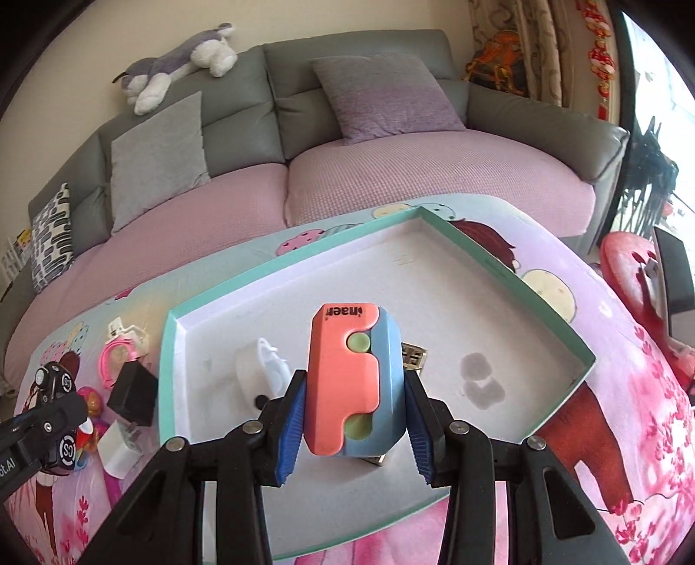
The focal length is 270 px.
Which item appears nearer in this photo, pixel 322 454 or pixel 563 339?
pixel 322 454

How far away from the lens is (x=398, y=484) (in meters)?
0.13

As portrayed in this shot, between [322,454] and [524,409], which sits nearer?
[322,454]

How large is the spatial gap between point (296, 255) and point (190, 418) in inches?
7.00

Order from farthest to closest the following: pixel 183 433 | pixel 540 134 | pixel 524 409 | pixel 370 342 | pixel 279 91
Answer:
pixel 279 91
pixel 540 134
pixel 183 433
pixel 524 409
pixel 370 342

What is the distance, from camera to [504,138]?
59.7 centimetres

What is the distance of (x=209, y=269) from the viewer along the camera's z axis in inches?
12.45

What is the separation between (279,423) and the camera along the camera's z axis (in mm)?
80

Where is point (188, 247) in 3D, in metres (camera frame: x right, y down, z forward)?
(-0.285, -0.104, 0.397)

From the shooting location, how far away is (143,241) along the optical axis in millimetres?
455

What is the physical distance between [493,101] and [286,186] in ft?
2.73

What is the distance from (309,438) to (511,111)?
1054 millimetres

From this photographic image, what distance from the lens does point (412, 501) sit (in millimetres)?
122

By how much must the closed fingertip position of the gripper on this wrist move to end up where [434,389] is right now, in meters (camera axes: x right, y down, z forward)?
(0.054, 0.019, 0.038)

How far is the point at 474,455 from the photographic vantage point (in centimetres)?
6.2

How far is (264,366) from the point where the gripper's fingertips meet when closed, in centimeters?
5.4

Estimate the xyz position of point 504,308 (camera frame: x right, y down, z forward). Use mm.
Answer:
(127, 1, 198)

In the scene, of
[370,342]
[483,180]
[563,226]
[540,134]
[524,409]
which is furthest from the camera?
[540,134]

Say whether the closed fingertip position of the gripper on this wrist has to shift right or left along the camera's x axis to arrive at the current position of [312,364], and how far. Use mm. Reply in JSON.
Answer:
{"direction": "left", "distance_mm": 18}

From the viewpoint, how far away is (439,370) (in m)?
0.18

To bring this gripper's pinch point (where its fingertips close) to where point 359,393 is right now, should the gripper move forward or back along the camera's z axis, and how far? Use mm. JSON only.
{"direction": "back", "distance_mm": 27}

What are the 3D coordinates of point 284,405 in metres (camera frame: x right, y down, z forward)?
(-0.024, 0.035, 0.090)

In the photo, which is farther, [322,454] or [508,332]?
[508,332]

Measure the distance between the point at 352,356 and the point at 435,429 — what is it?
48 millimetres

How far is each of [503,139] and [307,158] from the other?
1.927ft

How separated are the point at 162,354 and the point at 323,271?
174 millimetres

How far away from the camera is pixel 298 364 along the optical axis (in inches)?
7.80
